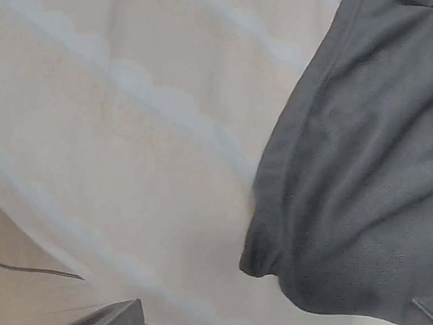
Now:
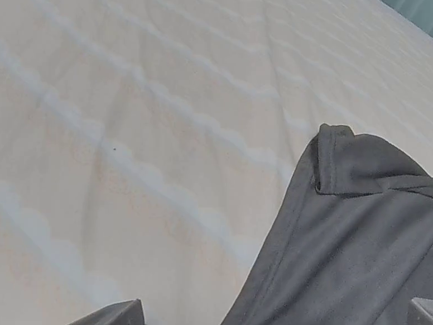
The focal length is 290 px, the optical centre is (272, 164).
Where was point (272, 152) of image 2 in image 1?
out of view
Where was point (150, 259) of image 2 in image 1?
[181, 48]
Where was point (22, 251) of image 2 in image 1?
[43, 47]
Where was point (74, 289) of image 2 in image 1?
[97, 75]
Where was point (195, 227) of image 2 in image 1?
[229, 24]
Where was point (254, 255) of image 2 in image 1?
[293, 55]
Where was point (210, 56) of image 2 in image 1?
out of view
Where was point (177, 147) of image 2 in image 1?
out of view
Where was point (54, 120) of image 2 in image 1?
out of view
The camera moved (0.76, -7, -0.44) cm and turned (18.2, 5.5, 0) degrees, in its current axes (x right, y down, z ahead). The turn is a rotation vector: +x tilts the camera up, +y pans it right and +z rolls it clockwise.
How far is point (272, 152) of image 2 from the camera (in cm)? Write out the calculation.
Match in image 1: out of view, so can't triangulate
Depth: about 25.0 cm
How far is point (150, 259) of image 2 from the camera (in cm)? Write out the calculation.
Match in image 1: (181, 48)
Lens distortion: too large to triangulate
Depth: about 15.7 cm
